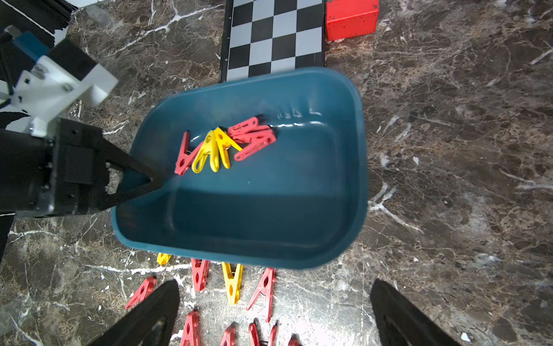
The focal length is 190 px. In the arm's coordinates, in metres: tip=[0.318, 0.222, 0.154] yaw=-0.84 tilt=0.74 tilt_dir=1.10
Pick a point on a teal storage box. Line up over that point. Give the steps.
Teal storage box: at (269, 215)
Spot straight below the gripper: (312, 251)
Error right in the image ≈ -0.049 m
Error up in the image ≈ 0.038 m
Image right, in the arm's axes = (cos(yaw), sin(yaw)) = (cos(-0.84), sin(-0.84)) = (0.667, -0.745)
Image up, in the arm's axes = (-sin(yaw), cos(yaw)) = (0.745, 0.667)
Move = error right × image right + error up × image up = -0.049 × (0.667, -0.745) + 0.038 × (0.745, 0.667) = (-0.004, 0.062) m
New position = tip + move = (0.318, 0.222) + (-0.004, 0.062) = (0.314, 0.284) m
Distance to move = √((-0.004)² + 0.062²) = 0.062 m
Lined up already (within 0.02 m)? 0.062 ≥ 0.02, so no
